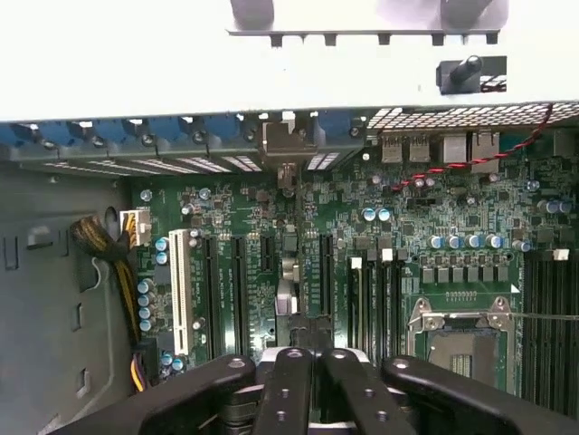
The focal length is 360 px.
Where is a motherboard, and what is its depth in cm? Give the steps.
Location: (393, 266)
Edge pixels: (137, 266), (532, 266)
Size in the image = 532 - 137 = 395 px
Real size ≈ 27.8 cm
Depth = focal length * real size / size in the image = 360 * 27.8 / 395 = 25.3 cm
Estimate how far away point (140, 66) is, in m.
0.098
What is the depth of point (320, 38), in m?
0.261
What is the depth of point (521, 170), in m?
0.246
